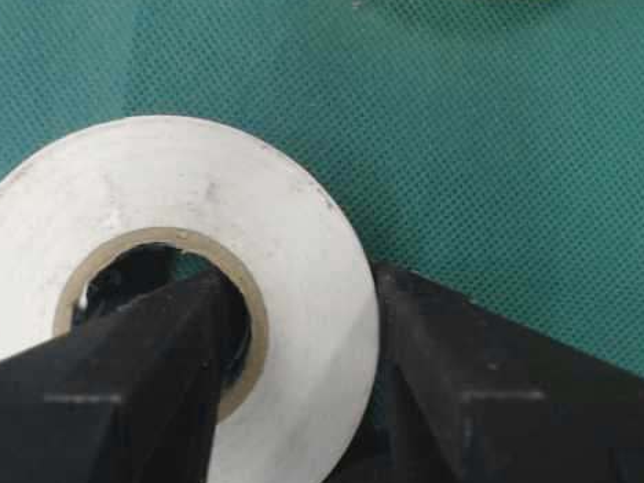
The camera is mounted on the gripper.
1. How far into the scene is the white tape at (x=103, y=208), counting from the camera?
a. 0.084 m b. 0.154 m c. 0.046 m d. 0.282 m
b.
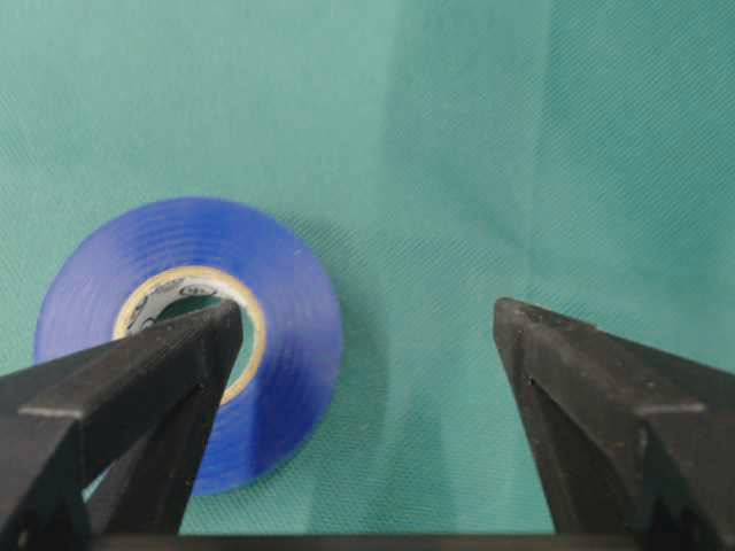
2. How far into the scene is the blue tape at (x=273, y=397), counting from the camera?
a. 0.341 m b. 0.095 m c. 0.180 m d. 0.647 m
c.
